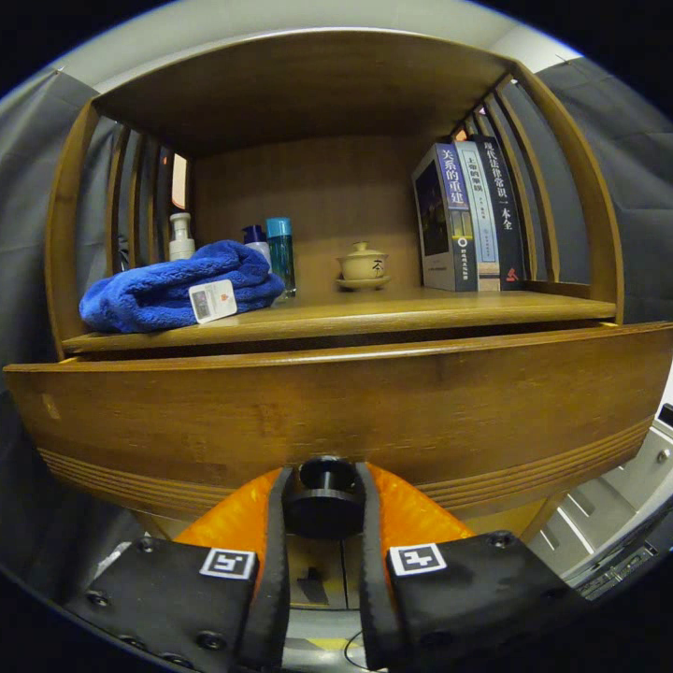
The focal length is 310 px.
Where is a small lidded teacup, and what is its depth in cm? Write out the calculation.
Location: (363, 264)
Edge pixels: (340, 266), (386, 266)
Apparent span = 386 − 340 = 46 px
True span ≈ 7.5 cm
Distance from the camera = focal length × true span ÷ apparent span = 310 × 7.5 ÷ 46 = 50.5 cm
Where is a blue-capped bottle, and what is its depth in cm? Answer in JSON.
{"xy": [279, 252], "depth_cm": 46.3}
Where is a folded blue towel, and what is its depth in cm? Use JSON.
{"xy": [175, 288], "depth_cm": 23.5}
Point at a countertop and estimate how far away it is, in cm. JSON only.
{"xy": [352, 318], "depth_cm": 21.7}
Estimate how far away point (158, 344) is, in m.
0.230
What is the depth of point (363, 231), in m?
0.543
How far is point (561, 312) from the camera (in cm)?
20.0
